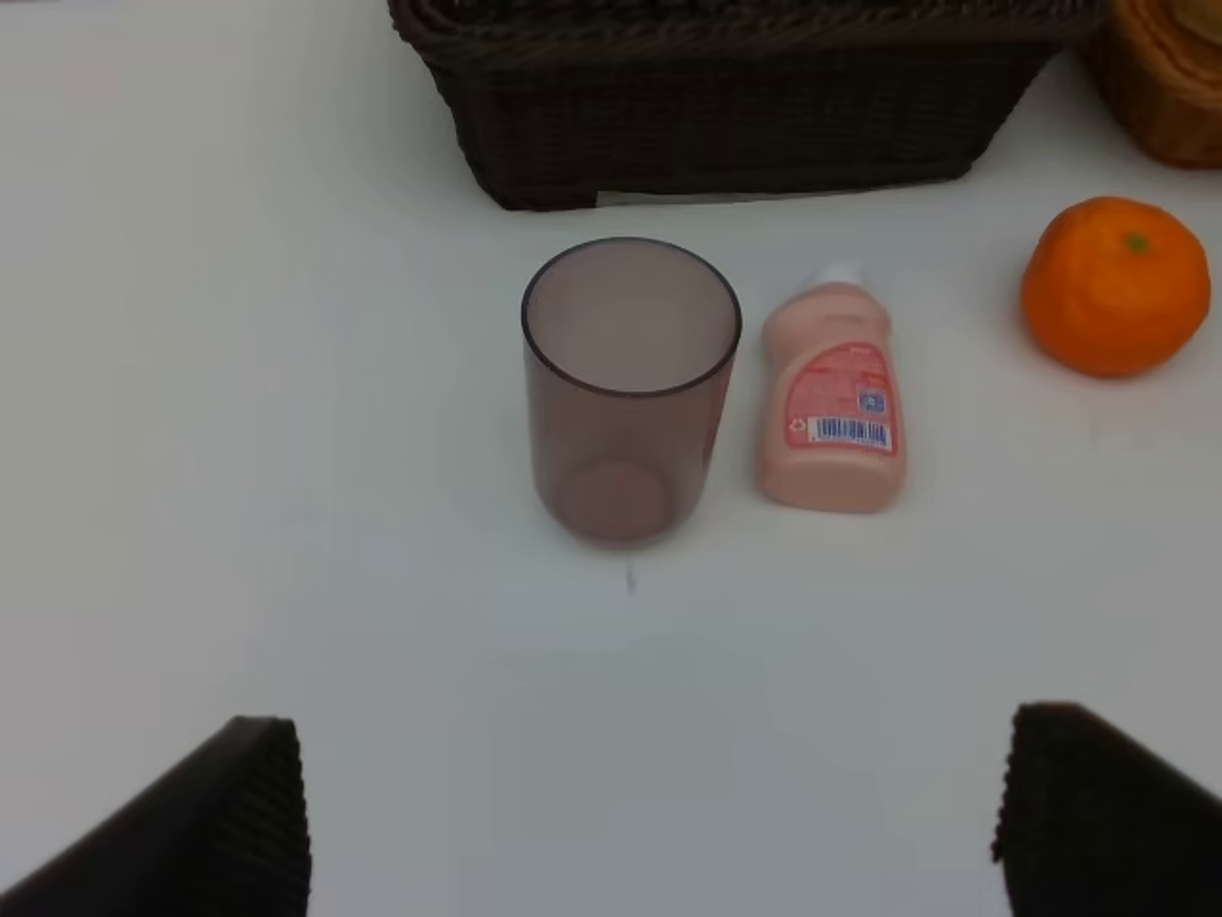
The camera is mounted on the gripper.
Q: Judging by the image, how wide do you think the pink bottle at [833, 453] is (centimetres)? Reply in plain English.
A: The span of the pink bottle at [833, 453] from edge to edge is 4.6 cm.
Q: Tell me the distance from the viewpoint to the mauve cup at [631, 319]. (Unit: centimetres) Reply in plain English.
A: The range from the camera to the mauve cup at [631, 319] is 37.6 cm.
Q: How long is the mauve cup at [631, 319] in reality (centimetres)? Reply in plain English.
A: The longest side of the mauve cup at [631, 319] is approximately 10.9 cm.
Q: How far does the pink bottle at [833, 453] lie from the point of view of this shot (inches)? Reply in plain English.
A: The distance from the camera to the pink bottle at [833, 453] is 16.3 in.
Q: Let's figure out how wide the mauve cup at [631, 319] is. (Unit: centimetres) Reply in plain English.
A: Width-wise, the mauve cup at [631, 319] comes in at 6.1 cm.
